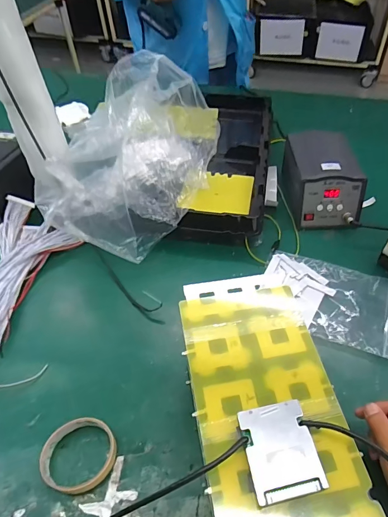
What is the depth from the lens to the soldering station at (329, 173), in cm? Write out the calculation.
Opposite edges: (323, 130), (323, 229)
Physical size across the view ~ 19.9 cm
Size in the image = 229 - 130 = 99 px
Focal length ~ 370 px
Distance = focal length * physical size / size in the image = 370 * 19.9 / 99 = 74.4 cm
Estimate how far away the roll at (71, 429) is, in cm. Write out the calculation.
Opposite edges: (39, 455), (117, 455)
Physical size across the view ~ 9.4 cm
Size in the image = 117 - 39 = 78 px
Distance = focal length * physical size / size in the image = 370 * 9.4 / 78 = 44.6 cm
